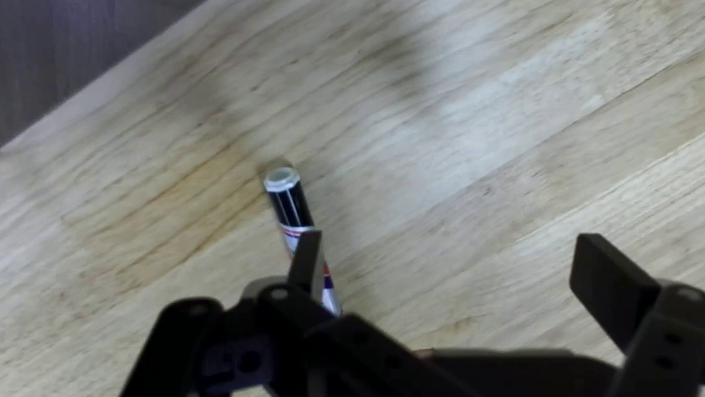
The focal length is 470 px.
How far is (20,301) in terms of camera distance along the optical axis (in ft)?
0.76

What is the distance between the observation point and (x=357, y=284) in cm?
26.2

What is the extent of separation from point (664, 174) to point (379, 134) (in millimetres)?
171

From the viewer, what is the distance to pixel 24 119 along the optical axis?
33.39 inches

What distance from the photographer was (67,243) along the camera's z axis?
218 mm

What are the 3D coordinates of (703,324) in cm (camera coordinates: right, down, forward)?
(7.7, 2.8, 10.0)

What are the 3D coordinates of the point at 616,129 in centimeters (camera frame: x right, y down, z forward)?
(13.7, -3.6, 23.9)

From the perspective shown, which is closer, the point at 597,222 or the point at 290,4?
the point at 290,4

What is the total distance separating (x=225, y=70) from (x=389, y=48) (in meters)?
0.07

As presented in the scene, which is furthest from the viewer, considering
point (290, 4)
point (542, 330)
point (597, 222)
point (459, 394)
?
point (542, 330)

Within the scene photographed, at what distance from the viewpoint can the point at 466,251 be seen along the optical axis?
0.26m

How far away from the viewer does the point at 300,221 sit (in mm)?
217

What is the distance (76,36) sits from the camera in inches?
31.37

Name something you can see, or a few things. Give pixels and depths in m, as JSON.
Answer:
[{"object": "marker", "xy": [291, 206], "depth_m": 0.212}]

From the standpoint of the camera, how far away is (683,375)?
3.19 inches

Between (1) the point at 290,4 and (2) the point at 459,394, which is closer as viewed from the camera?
(2) the point at 459,394

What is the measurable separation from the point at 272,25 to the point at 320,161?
0.06 metres

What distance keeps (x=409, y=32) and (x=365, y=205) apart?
0.280 feet
